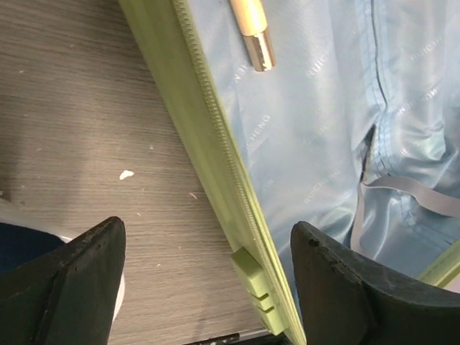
(1) What's the fingertip-to-target distance if the target is the cream tube at (244, 0)?
a. 34.2 cm b. 17.1 cm
Solution: b
